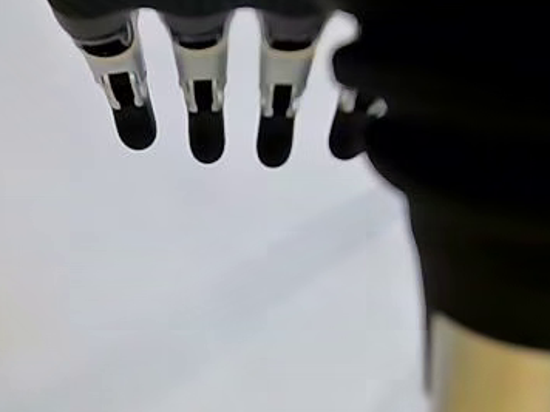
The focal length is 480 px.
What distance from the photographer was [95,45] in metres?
0.120

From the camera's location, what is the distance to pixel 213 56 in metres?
0.142

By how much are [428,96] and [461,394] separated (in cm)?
5.6

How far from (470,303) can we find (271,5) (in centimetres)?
5.8

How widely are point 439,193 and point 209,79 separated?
0.338 feet

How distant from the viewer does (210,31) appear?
12.6 centimetres

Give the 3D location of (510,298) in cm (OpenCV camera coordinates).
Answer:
(3.3, 1.3, 6.6)

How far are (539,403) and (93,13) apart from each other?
0.106 m

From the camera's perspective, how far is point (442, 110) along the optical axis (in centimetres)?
5.9

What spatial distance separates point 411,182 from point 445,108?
1.2cm

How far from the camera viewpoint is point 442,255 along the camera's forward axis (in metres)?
0.068

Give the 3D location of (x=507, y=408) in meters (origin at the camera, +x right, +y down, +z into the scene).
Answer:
(0.041, 0.035, 0.082)

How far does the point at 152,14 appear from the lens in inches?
12.99

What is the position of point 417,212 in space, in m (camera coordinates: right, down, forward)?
(0.020, 0.001, 0.069)

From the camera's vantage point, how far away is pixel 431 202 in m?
0.065

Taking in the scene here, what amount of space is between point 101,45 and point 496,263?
10.3 centimetres

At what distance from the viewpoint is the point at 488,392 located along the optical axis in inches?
3.16

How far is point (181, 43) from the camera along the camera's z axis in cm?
13.6
